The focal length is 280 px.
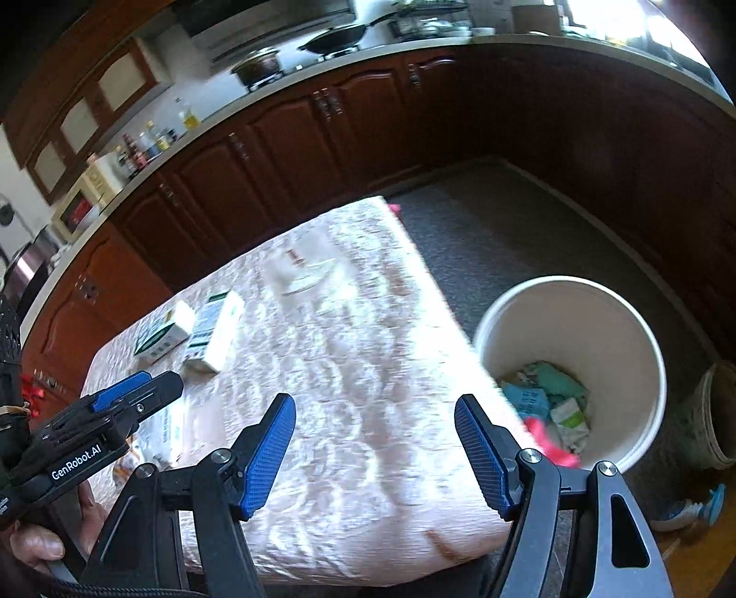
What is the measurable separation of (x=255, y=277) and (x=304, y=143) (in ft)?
3.240

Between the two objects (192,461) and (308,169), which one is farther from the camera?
(308,169)

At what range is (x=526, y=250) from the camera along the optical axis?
93.1 cm

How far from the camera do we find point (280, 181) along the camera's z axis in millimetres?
1129

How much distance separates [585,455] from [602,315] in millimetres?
228

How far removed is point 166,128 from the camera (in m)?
0.954

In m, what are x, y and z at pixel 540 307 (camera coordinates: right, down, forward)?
(0.236, -0.027, 0.344)

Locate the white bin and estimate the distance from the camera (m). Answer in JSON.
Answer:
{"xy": [575, 368], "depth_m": 0.406}

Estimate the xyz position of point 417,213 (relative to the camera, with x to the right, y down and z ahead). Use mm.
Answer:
(223, -528, 1241)

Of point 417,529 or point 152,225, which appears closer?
point 417,529

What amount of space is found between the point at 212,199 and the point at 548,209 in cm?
151.6

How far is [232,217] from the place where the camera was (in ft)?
3.834

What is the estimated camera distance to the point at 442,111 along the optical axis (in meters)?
1.061

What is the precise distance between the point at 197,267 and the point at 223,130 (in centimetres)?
71.5

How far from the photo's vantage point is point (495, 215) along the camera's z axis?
1.084 m

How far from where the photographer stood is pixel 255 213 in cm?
119.8

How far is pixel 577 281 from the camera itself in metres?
0.301

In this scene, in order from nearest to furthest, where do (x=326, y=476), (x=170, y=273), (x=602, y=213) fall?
(x=326, y=476) → (x=602, y=213) → (x=170, y=273)
